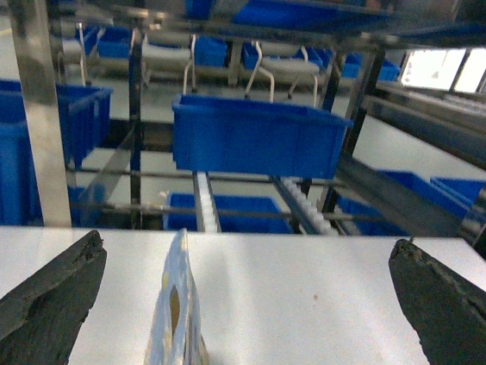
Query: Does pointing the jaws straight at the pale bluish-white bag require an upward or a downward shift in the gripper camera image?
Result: down
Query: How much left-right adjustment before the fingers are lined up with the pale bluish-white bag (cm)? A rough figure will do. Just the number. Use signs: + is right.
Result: -3
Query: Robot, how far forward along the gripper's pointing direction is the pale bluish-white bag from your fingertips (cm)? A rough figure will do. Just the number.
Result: 4
